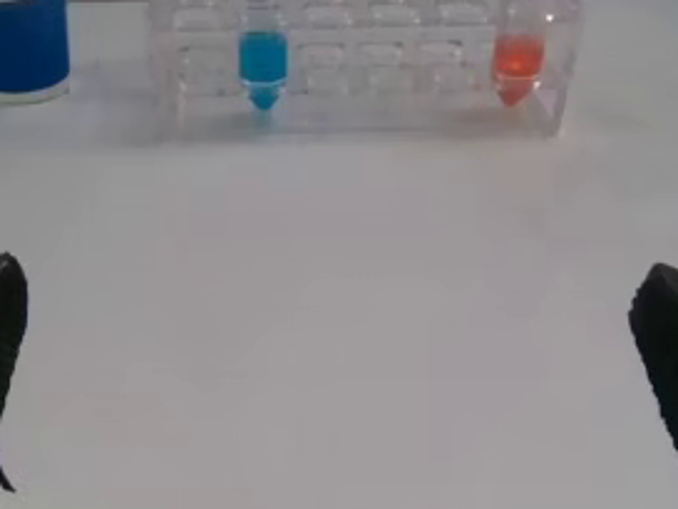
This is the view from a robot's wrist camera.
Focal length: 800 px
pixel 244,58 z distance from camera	45.6 centimetres
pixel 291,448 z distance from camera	28.9 centimetres
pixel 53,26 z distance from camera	48.9 centimetres
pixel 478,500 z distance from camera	27.6 centimetres
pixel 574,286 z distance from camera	37.4 centimetres
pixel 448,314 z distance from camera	35.5 centimetres
